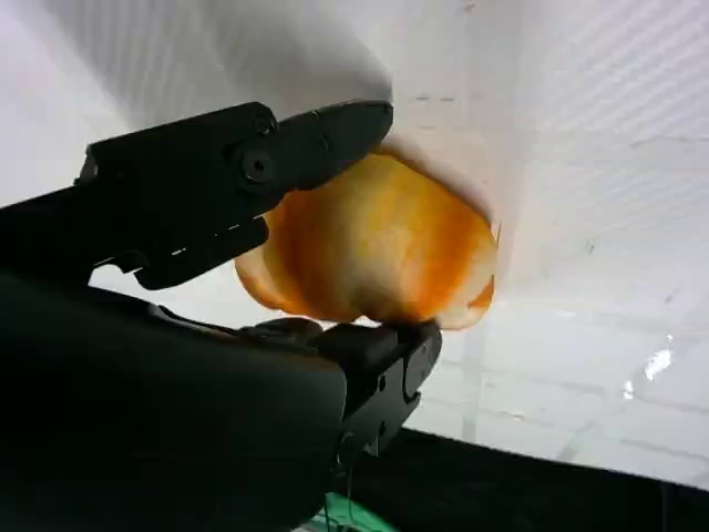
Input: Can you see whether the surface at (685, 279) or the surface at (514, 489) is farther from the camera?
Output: The surface at (514, 489)
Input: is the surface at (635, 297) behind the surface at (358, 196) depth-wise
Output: Yes
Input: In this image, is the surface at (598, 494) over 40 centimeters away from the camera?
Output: Yes
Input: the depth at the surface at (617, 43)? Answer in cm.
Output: Roughly 10.0 centimeters
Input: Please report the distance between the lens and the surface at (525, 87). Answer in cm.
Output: Roughly 11.6 centimeters
